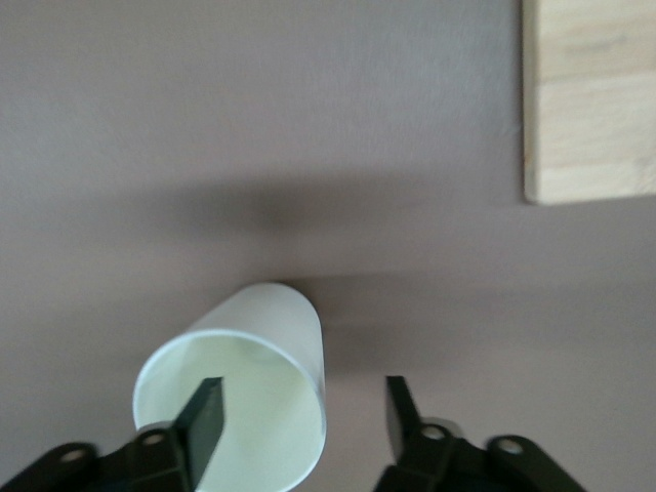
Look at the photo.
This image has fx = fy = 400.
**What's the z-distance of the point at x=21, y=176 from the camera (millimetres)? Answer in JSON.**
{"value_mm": 213}

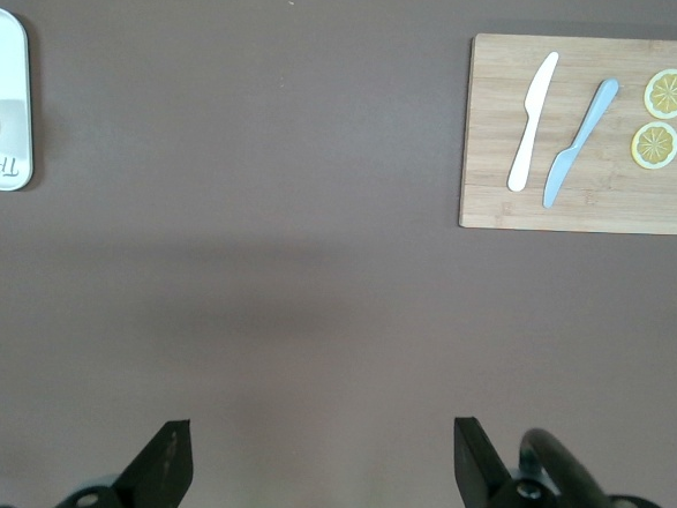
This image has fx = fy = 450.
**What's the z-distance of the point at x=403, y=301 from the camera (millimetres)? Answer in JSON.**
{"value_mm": 615}

